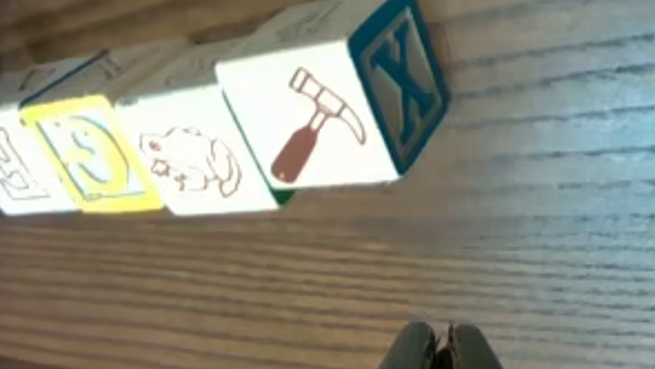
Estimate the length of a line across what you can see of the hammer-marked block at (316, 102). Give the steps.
Physical size ~ 4.1 cm
Endpoints: (244, 128), (437, 61)
Apparent size = sqrt((437 - 244)**2 + (128 - 61)**2) = 204 px
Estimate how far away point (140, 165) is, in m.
0.157
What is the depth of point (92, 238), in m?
0.233
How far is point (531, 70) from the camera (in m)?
0.147
